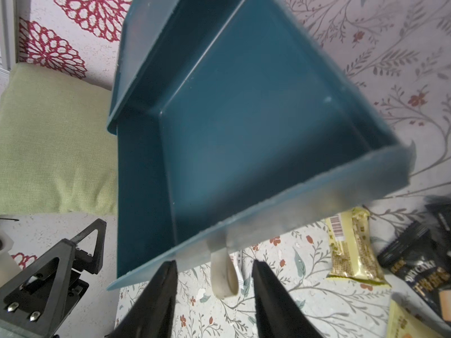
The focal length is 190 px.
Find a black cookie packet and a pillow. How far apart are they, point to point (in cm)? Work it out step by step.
Black cookie packet: pixel (421, 261), depth ≈ 15.8 cm
Pillow: pixel (45, 168), depth ≈ 45.4 cm
Difference in the image plane ≈ 58.3 cm
Depth difference = 45.4 − 15.8 = 29.6 cm
Straight-line distance = √(difference in the image plane² + depth difference²) = √(58.3² + 29.6²) = 65.4 cm
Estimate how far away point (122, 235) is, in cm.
16.4
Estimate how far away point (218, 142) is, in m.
0.170
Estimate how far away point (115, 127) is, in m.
0.209
